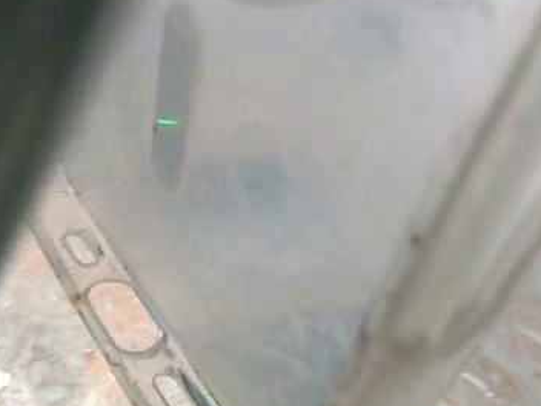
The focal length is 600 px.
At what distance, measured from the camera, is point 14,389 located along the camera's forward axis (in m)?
0.36

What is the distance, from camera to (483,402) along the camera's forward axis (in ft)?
1.46

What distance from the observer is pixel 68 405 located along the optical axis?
1.193 feet

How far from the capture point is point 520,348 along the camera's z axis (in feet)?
1.62

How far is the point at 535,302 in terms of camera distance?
21.24 inches

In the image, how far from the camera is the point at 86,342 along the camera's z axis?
39.9 cm
